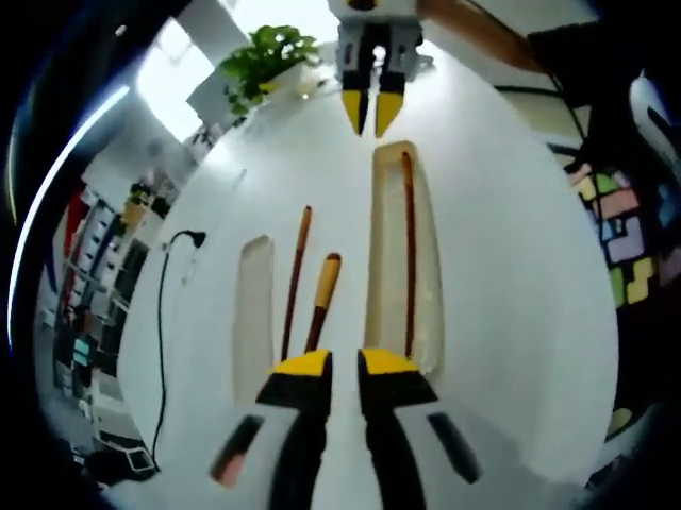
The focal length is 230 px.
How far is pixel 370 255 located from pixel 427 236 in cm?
5.2

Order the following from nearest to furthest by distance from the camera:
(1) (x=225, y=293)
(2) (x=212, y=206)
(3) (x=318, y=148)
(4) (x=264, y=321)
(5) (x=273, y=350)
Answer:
(5) (x=273, y=350)
(4) (x=264, y=321)
(1) (x=225, y=293)
(3) (x=318, y=148)
(2) (x=212, y=206)

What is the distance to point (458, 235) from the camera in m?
0.173

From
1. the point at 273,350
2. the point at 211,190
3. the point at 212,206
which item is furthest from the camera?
the point at 211,190

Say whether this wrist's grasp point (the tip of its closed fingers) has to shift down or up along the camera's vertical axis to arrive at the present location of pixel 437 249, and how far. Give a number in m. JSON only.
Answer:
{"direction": "up", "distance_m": 0.052}

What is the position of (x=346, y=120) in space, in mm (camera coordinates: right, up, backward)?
(-1, 254, -379)

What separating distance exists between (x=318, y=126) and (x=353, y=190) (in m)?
0.258

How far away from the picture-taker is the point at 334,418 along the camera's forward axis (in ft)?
0.449

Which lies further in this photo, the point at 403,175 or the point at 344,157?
the point at 344,157

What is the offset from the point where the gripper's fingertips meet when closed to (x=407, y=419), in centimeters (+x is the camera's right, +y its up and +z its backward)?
(2.0, 0.2, 7.5)

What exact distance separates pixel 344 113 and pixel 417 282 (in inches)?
15.84

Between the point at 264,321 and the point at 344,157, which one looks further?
the point at 344,157

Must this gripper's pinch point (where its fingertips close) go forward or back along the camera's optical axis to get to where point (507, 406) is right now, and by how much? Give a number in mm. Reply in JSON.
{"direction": "back", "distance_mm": 33}

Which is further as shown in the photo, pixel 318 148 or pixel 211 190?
pixel 211 190

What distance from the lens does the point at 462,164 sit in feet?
0.684

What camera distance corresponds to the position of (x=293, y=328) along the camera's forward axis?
195mm

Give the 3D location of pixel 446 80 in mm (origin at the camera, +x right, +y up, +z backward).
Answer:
(216, 373, -341)

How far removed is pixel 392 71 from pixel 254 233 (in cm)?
26.9

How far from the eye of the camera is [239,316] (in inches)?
9.14

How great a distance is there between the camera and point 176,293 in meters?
0.342

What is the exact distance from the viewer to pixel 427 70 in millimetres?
410

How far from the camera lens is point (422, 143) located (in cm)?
25.1

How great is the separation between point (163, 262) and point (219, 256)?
0.349m

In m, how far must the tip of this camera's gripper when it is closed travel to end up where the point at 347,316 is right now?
0.056

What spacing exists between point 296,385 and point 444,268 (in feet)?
0.457

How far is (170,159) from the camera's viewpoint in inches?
64.55

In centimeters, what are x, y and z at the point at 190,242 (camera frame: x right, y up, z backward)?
(-35.5, 2.0, -41.7)
